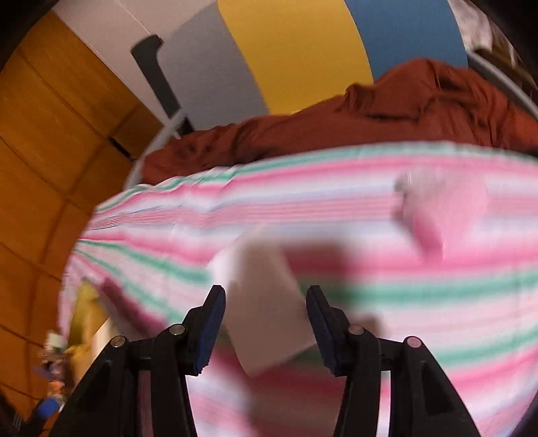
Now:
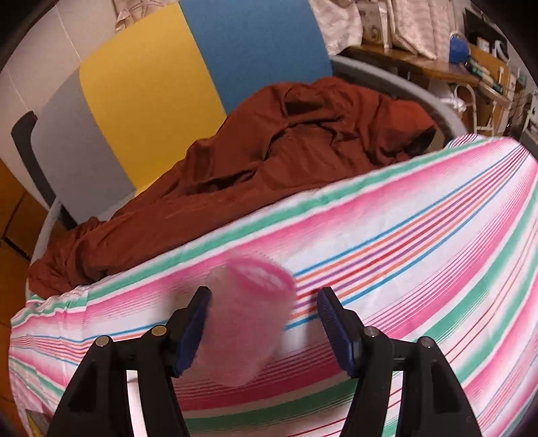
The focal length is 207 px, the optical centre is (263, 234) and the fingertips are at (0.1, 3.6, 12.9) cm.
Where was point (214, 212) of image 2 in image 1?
[388, 133]
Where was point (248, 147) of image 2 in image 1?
[408, 98]
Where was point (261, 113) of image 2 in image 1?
[419, 76]
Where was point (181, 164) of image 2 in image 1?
[341, 96]
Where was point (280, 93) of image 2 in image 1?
[435, 67]
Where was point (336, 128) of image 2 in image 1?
[473, 114]
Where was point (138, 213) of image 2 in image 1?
[310, 115]
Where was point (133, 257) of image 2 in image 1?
[303, 144]
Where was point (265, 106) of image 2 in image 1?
[422, 72]
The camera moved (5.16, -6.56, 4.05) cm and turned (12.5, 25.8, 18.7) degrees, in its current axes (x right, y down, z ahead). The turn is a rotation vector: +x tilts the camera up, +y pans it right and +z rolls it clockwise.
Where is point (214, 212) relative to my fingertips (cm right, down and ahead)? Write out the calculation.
Match in image 1: (388, 133)
Lens distortion: too large to triangulate
Depth by eye ≈ 18.0 cm
Right of the camera ≈ -4.4 cm
Down from the camera ≈ -2.0 cm
From the fingertips = (right, down, depth) - fingertips = (-4.4, -2.0, 18.0) - (0.1, 3.6, 12.9) = (-4.5, -5.6, 5.1) cm
Between the fingers? no
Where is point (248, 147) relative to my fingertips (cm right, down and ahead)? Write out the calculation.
Match in image 1: (408, 98)
Lens distortion: too large to triangulate
Depth by eye ≈ 23.5 cm
Right of the camera ≈ -1.9 cm
Down from the camera ≈ -10.6 cm
From the fingertips = (right, down, depth) - fingertips = (-1.9, -10.6, 23.5) - (0.1, 3.6, 12.9) = (-2.0, -14.2, 10.6) cm
Between the fingers? no
